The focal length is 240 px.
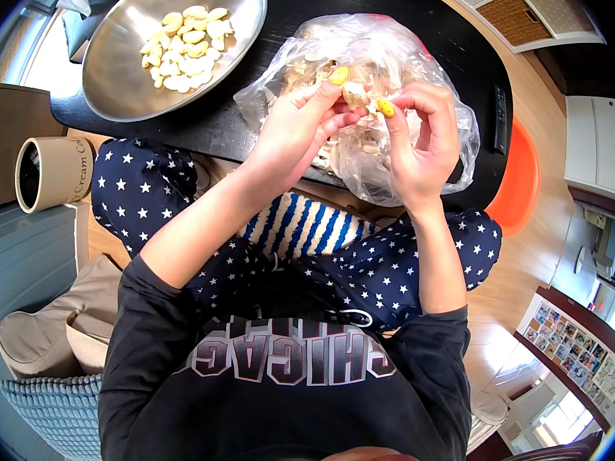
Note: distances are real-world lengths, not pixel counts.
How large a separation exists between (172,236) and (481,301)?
1457 mm

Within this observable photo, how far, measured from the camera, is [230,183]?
0.191 metres

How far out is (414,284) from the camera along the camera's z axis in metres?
0.335

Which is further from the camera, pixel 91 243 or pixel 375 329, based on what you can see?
pixel 91 243

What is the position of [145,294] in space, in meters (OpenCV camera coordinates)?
(-0.184, 0.072, 0.215)

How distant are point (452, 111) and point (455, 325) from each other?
26.9 centimetres

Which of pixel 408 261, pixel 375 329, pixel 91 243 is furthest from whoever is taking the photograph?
pixel 91 243

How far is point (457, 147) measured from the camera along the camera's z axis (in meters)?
0.148

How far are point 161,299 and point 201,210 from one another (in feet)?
0.401

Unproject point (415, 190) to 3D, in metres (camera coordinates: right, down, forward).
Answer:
(0.094, -0.035, 0.188)

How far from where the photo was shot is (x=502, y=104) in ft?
1.001

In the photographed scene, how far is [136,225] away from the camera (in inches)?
9.20

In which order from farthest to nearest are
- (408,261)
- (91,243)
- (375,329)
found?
(91,243) > (375,329) > (408,261)

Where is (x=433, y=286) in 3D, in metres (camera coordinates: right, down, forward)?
(0.163, 0.071, 0.267)

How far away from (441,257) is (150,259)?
330mm

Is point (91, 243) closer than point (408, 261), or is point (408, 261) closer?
point (408, 261)

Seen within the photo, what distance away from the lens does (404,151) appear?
171 mm

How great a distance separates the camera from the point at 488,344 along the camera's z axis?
139.1 cm

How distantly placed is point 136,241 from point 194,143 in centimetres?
15.2

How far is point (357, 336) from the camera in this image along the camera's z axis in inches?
9.59

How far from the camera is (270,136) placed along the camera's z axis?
18.1 cm

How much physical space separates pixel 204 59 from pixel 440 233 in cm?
36.8
